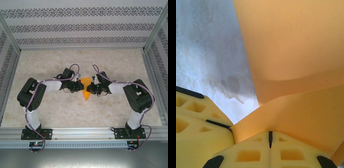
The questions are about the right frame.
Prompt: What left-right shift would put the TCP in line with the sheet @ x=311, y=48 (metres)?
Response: For the sheet @ x=311, y=48: 0.023 m to the right.

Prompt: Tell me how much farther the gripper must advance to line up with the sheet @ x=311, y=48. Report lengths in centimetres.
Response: 1.4 cm in the pointing direction.

